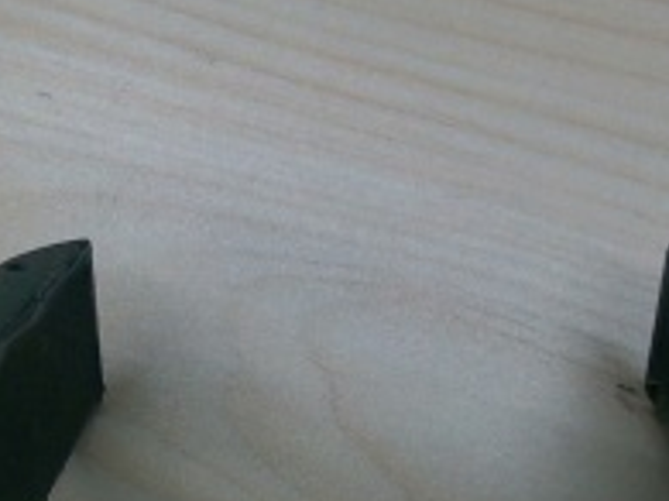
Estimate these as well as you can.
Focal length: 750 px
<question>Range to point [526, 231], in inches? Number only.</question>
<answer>4.7</answer>
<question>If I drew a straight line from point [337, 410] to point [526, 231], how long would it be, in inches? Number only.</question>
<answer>1.6</answer>
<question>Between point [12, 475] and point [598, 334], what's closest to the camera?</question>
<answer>point [12, 475]</answer>
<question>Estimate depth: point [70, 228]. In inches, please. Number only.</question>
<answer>4.6</answer>
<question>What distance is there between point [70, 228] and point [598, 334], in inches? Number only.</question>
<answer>3.2</answer>
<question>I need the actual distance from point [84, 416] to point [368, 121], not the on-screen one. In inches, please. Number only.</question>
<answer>2.7</answer>
